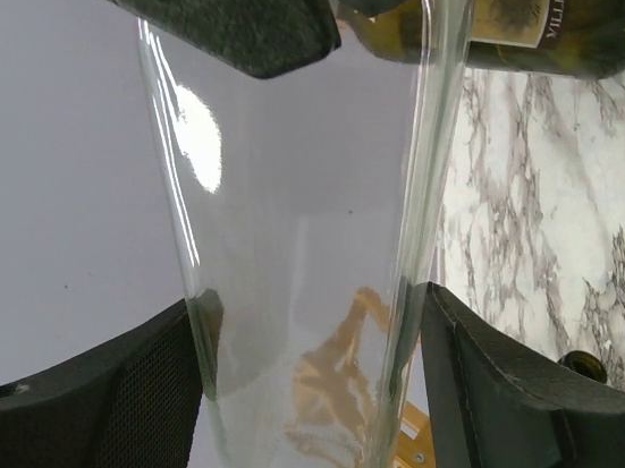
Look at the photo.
In this image, the depth of the surface at (67, 288) is roughly 24.9 in.
The surface at (65, 86) sits 26.2 in from the camera.
Looking through the camera, the surface at (571, 403) is about 2.5 in away.
The camera sees the surface at (445, 235) at a depth of 26.9 in.
The distance between the lens and the surface at (491, 61) is 13.7 in.
